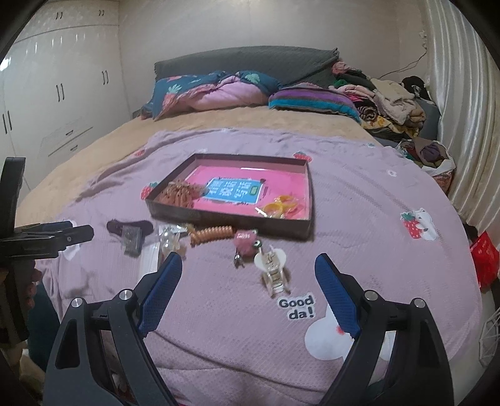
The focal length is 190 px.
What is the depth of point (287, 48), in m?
1.570
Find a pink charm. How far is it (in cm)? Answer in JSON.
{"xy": [243, 240], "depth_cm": 26.4}
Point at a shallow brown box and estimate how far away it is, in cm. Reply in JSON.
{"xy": [282, 227], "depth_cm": 28.9}
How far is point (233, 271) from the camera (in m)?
0.256
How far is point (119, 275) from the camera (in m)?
0.243
